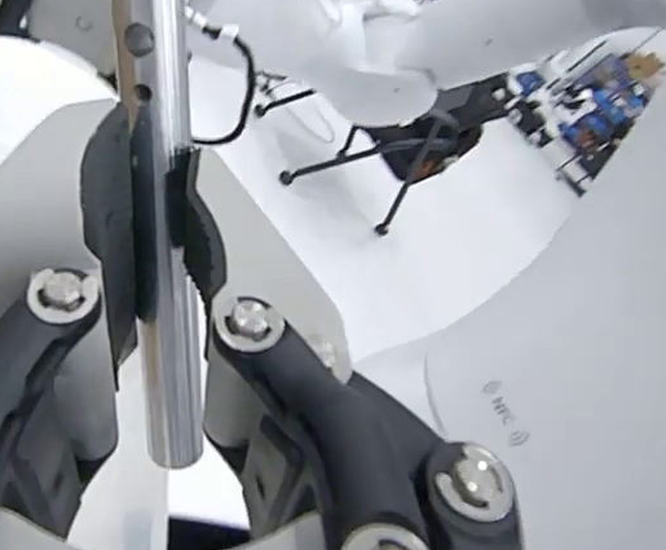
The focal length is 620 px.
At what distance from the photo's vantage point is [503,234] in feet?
14.502

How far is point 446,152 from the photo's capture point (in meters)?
2.671

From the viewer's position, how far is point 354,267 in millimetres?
2574

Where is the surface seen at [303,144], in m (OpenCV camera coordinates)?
(-0.125, -0.607, 2.945)

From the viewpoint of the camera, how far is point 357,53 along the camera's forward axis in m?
0.559

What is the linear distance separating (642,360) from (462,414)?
0.102m

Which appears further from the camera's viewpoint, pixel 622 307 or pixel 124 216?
pixel 622 307

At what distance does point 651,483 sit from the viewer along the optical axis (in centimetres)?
36.8

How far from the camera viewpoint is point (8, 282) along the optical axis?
87 mm

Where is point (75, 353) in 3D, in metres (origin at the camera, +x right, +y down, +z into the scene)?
(-0.035, 0.012, 0.082)

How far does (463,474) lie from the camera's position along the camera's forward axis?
3.28 inches

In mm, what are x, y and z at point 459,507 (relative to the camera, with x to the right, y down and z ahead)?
(13, 26, 80)

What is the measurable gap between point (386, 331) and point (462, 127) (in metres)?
0.856

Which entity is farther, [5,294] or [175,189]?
[175,189]

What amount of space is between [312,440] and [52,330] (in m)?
0.036

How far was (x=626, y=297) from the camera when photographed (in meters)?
0.386

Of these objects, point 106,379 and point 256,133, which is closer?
point 106,379

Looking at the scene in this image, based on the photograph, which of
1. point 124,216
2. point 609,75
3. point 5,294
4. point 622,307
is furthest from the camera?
point 609,75

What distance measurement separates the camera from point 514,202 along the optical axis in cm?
516.1

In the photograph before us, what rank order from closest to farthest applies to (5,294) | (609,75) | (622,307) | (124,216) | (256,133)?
(5,294)
(124,216)
(622,307)
(256,133)
(609,75)

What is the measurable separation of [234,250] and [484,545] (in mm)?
51

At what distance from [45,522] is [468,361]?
1.252 feet

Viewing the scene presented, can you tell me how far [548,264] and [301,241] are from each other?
195.5 cm
